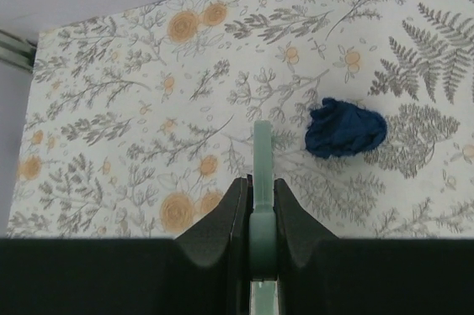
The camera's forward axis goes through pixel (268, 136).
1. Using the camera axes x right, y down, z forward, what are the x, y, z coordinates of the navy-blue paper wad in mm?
(62, -6, 287)
